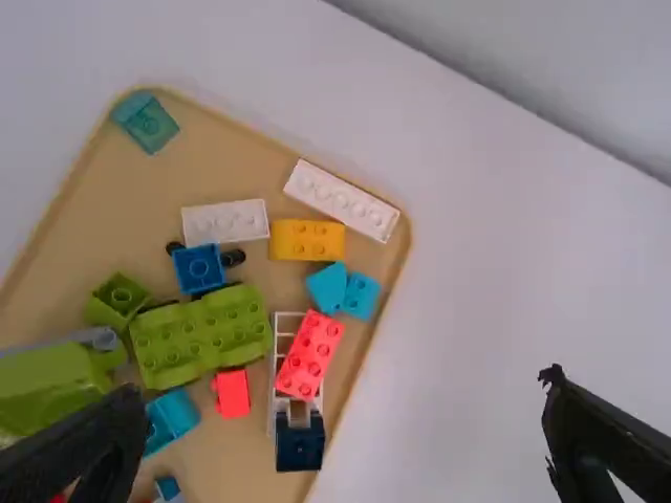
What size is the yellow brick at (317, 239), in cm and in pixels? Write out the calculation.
Physical size ≈ 6.0 cm
Edges: (270, 238), (344, 241)
Size in the image = √((344 - 270)² + (241 - 238)²) = 74 px
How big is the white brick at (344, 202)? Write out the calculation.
Physical size ≈ 9.6 cm
Edges: (291, 175), (393, 228)
Size in the image = √((393 - 291)² + (228 - 175)²) = 115 px
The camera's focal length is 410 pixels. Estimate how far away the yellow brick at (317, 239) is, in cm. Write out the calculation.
Depth = focal length · physical size / size in the image = 410 · 6.0 / 74 = 33.2 cm
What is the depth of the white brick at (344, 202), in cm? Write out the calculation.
Depth = focal length · physical size / size in the image = 410 · 9.6 / 115 = 34.2 cm
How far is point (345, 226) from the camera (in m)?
0.350
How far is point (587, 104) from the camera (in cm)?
39.5
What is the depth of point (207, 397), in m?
0.314
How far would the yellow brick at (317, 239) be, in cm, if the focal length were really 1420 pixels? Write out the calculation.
Depth = focal length · physical size / size in the image = 1420 · 6.0 / 74 = 115.1 cm
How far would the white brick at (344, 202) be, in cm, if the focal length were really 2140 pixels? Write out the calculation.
Depth = focal length · physical size / size in the image = 2140 · 9.6 / 115 = 178.6 cm
